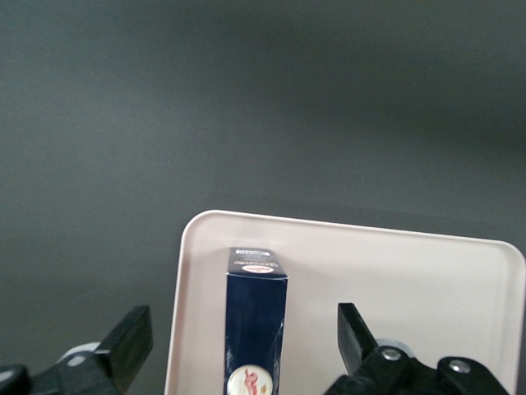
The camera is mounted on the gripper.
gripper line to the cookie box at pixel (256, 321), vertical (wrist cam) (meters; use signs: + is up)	-0.040
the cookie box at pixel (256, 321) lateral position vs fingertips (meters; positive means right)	0.006
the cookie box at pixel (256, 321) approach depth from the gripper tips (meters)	0.052
